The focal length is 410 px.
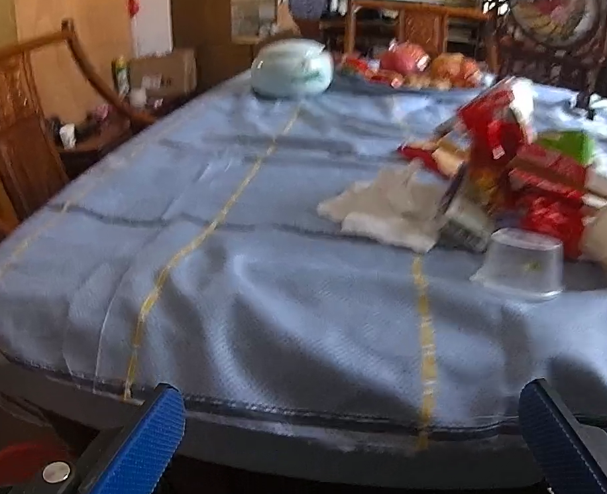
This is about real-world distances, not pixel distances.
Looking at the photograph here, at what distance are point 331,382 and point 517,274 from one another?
134mm

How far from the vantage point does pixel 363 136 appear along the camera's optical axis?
456 millimetres

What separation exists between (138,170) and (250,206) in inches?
5.79

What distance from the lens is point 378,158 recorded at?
404 mm

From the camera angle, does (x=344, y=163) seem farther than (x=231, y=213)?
Yes

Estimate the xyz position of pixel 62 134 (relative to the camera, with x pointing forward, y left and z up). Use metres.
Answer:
(1.578, 1.107, 0.518)

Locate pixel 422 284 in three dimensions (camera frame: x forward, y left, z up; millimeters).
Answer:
(237, -71, -22)

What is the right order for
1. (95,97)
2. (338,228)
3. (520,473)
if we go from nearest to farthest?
(520,473)
(338,228)
(95,97)

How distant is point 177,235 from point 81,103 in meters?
2.16

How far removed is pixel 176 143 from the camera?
0.45m

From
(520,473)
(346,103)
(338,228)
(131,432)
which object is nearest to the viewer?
(131,432)

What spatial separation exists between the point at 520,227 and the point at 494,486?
182 mm

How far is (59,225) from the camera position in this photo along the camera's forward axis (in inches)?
11.71

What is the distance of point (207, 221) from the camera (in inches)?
12.11

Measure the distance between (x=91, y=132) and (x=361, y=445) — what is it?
2.01m

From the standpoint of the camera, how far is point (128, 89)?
2.18 metres

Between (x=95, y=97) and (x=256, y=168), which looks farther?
(x=95, y=97)

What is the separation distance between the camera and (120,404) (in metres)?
0.19

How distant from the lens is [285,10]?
3585 mm

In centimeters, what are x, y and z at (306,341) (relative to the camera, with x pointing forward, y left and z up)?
(20.0, -0.1, -4.7)

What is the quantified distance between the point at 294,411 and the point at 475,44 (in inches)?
169.51

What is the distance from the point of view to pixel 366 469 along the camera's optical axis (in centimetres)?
18.0

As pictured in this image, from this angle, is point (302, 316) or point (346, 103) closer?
point (302, 316)
